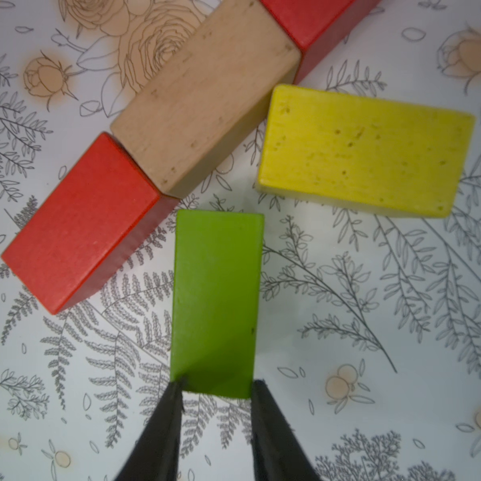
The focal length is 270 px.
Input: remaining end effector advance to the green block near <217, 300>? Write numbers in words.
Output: One centimetre
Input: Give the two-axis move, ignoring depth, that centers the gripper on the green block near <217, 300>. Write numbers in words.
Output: Zero centimetres to the right, three centimetres up
